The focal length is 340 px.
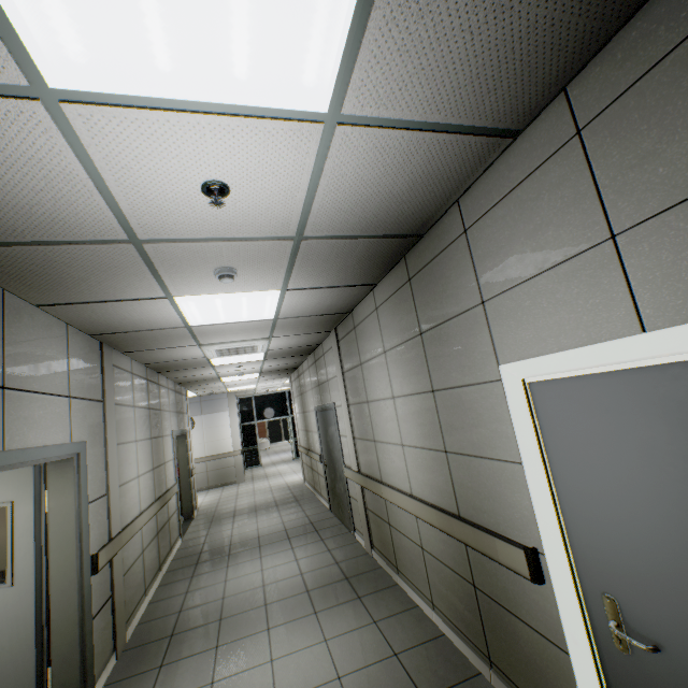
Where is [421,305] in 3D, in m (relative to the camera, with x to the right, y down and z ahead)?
(0.65, -0.32, 2.85)

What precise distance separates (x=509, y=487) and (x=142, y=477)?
4954 millimetres

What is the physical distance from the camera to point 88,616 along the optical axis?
9.80 ft

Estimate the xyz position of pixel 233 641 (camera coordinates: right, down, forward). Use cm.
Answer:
(-110, 298, 345)

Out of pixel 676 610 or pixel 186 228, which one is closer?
pixel 676 610

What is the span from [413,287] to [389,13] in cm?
200

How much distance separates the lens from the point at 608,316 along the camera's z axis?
144 cm

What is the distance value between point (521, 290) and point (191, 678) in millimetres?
4131

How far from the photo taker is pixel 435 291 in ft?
8.64

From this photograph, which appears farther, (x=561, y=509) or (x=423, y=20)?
(x=561, y=509)

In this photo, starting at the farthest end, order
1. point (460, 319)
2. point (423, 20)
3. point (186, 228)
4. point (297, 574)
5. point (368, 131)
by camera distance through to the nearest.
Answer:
point (297, 574)
point (460, 319)
point (186, 228)
point (368, 131)
point (423, 20)

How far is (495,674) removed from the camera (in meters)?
2.42

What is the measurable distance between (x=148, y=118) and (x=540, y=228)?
5.83 feet

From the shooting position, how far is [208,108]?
131 centimetres

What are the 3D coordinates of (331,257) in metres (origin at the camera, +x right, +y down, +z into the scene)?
(-0.10, -0.70, 2.78)

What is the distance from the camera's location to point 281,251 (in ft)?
8.29

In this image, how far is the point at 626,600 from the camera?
1482 mm

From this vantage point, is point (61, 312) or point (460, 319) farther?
point (61, 312)

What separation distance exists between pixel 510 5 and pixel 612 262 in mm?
988

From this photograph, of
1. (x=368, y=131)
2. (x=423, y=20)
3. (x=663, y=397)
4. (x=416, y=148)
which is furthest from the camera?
(x=416, y=148)

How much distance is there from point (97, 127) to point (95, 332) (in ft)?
9.72

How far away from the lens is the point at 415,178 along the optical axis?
1.94 metres

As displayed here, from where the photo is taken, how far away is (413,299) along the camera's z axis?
2.98 m
